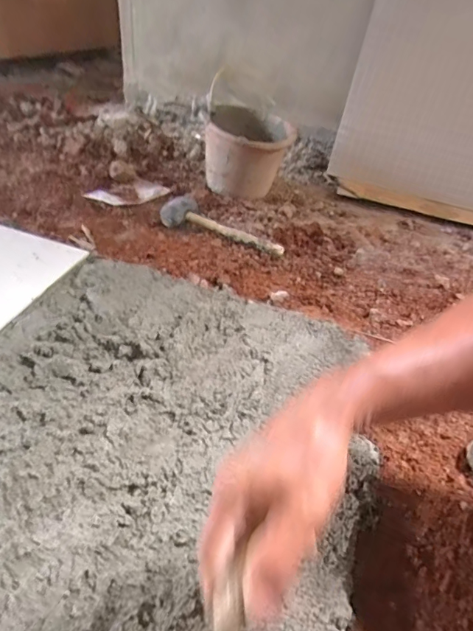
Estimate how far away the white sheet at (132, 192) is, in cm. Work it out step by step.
Opposite edges: (83, 196), (171, 190)
True size ≈ 24.0 cm
Size in pixels = √((171 − 83)² + (196 − 190)²) = 88 px
Focal length ≈ 410 px
Distance = focal length × true size / size in pixels = 410 × 24.0 / 88 = 111.8 cm
